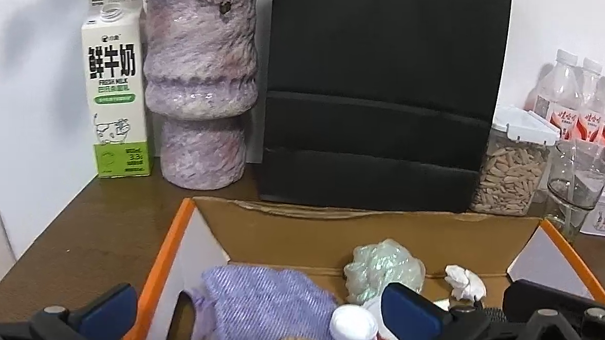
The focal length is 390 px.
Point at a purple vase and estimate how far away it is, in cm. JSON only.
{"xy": [201, 55], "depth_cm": 37.5}
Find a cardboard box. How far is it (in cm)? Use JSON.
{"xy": [213, 231], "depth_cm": 32.4}
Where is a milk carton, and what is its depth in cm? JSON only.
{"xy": [113, 55], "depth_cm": 41.5}
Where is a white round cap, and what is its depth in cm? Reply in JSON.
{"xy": [353, 326], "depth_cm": 21.6}
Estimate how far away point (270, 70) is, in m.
0.39
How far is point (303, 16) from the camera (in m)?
0.36
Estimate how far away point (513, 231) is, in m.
0.30
